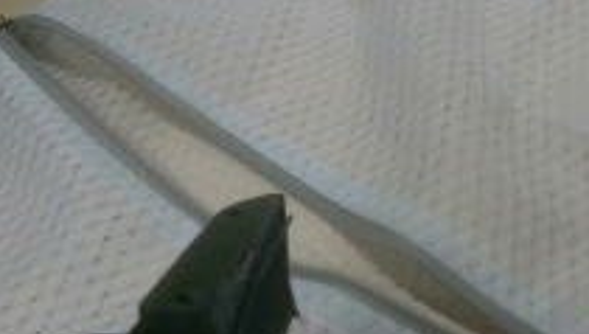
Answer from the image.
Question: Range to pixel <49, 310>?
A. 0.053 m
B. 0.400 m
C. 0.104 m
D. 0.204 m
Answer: D.

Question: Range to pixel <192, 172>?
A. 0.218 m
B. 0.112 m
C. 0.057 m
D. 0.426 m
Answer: A.

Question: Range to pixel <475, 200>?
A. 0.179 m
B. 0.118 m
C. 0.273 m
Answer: A.

